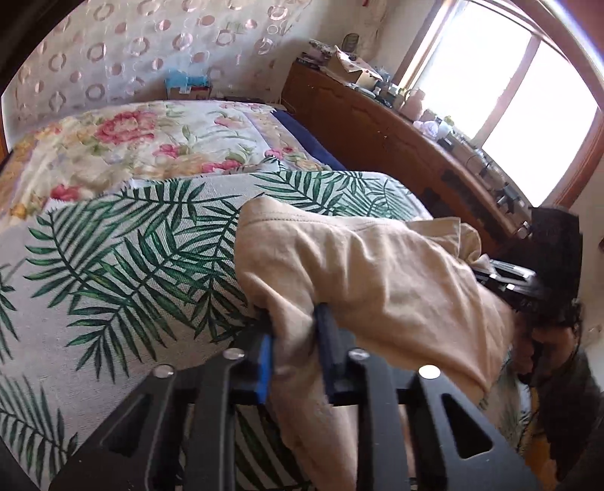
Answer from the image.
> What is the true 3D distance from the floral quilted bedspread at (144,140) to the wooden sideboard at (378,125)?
119.9 cm
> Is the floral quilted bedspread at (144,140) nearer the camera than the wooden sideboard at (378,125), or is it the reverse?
the floral quilted bedspread
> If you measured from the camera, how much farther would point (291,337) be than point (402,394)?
3.2 cm
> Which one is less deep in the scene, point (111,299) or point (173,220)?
point (111,299)
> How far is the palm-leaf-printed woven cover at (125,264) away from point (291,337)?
10.7 cm
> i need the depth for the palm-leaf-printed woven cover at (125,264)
11.4 cm
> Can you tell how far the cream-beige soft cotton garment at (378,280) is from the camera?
12.7 cm
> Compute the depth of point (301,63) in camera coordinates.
141.9 cm
